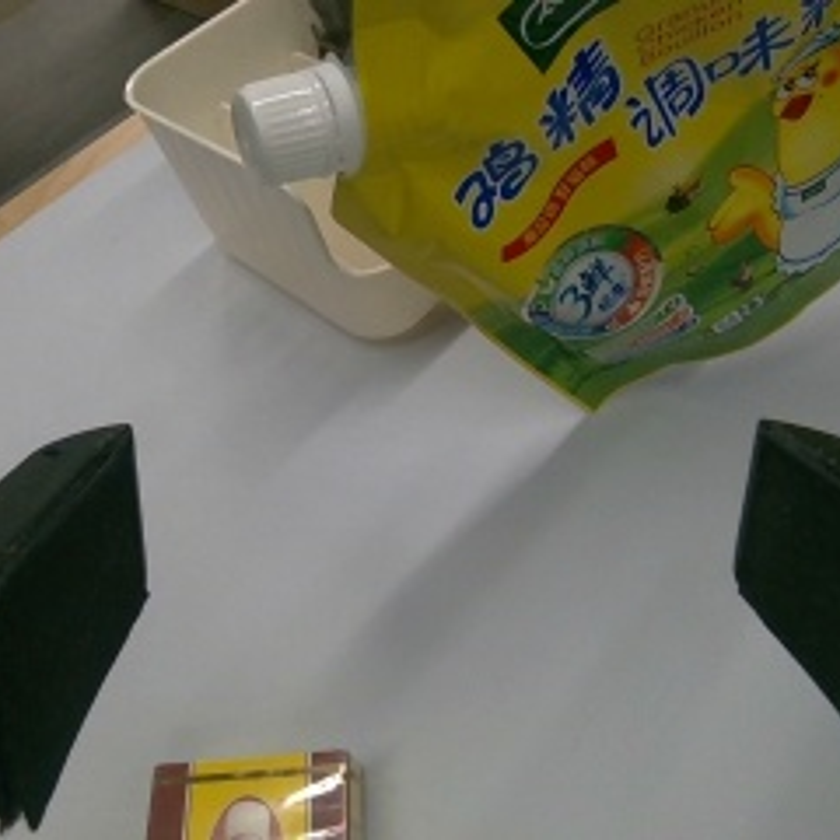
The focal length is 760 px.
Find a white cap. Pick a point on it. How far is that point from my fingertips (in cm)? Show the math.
Where the fingertips would meet: pixel (426, 470), depth: about 11.4 cm
White cap: pixel (299, 120), depth: about 14.1 cm
Forward = object depth - fingertip depth = 14.1 - 11.4 = 2.7 cm
Right of the fingertips: about -2.1 cm
Down from the fingertips: about -6.3 cm
Distance = sqrt(forward^2 + right^2 + down^2) = sqrt(2.7^2 + (-2.1)^2 + (-6.3)^2) = 7.2 cm
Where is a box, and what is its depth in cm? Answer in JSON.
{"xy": [253, 799], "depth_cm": 21.2}
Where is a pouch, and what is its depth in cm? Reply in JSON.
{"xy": [673, 159], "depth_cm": 18.0}
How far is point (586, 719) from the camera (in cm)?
23.0
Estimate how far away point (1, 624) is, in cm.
6.6
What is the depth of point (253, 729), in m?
0.25
